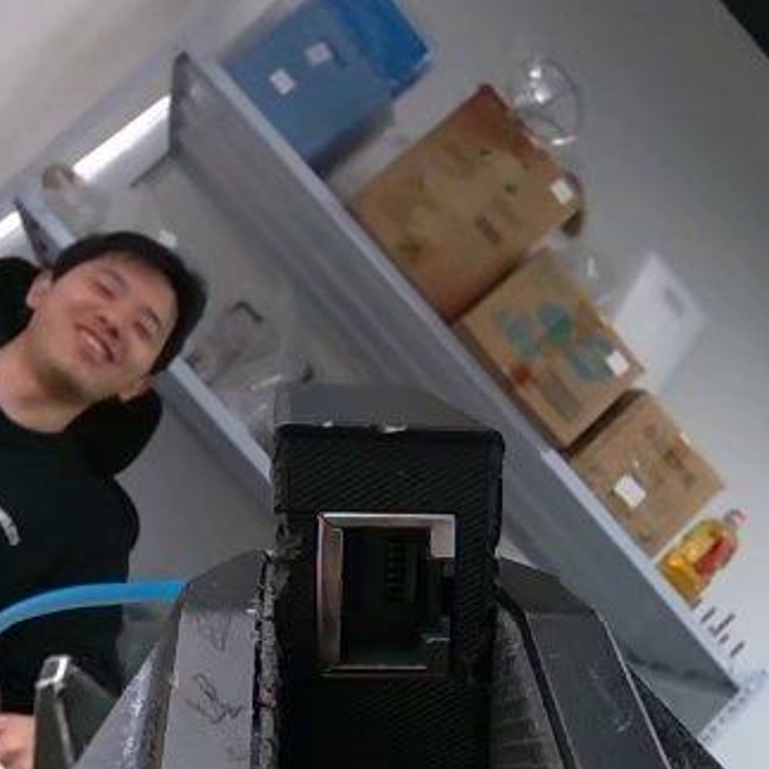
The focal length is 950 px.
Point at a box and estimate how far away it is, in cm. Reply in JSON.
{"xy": [541, 334], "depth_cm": 142.7}
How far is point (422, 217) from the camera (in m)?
1.42
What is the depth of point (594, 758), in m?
0.07
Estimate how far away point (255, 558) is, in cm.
9.4
